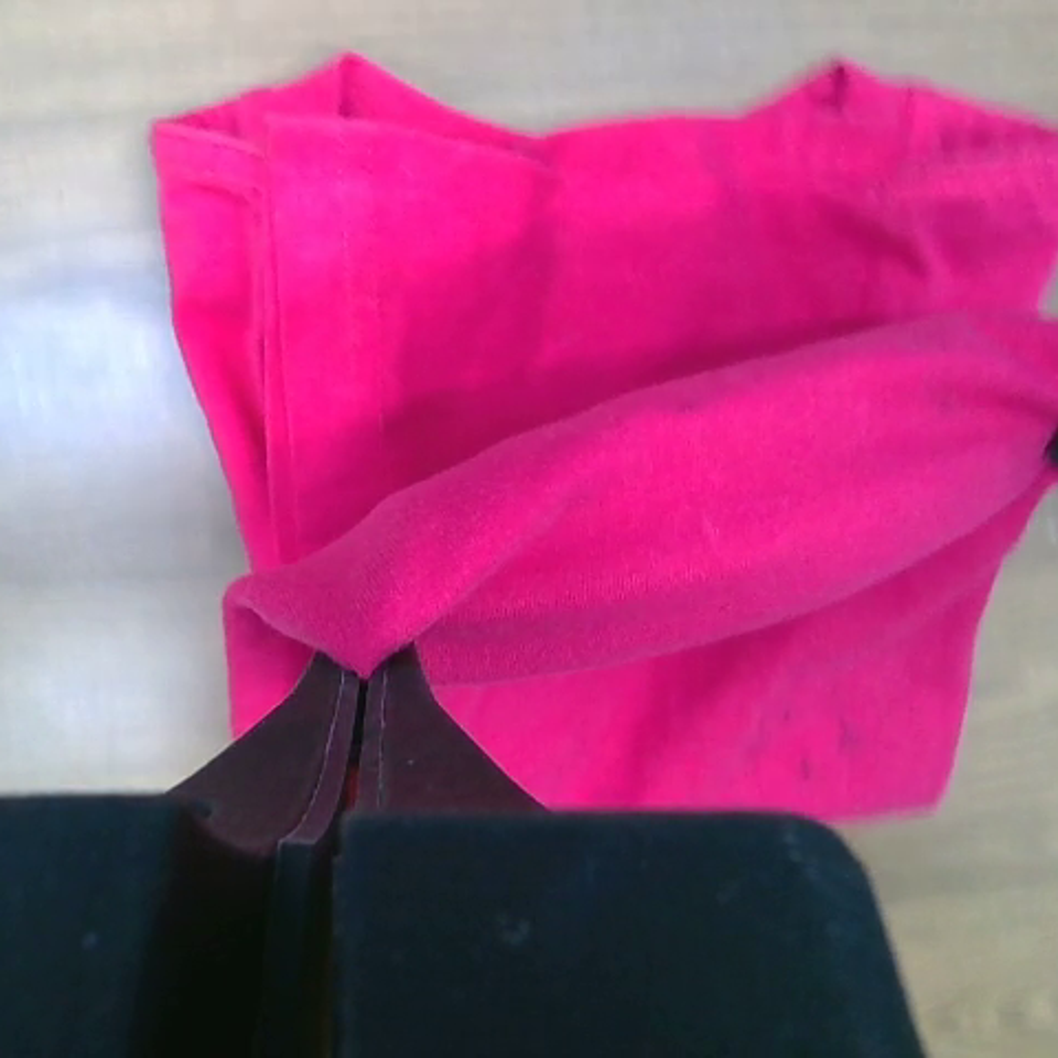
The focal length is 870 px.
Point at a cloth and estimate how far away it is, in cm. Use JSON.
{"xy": [655, 419], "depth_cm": 15.2}
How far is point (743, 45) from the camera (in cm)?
24.1
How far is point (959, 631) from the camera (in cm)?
25.7
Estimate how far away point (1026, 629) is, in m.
0.290
